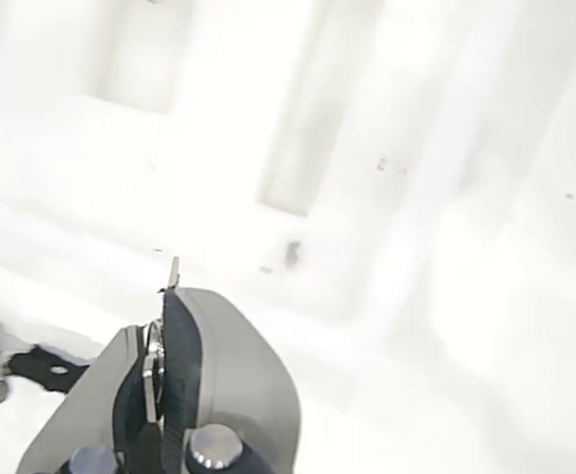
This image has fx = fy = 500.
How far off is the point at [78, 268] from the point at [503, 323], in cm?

21.8 cm

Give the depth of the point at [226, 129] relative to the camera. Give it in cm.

22.1 cm

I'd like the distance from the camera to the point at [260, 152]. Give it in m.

0.220 m

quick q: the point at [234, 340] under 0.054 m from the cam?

No

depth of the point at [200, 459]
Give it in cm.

7.5 cm

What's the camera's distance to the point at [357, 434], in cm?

25.0 cm

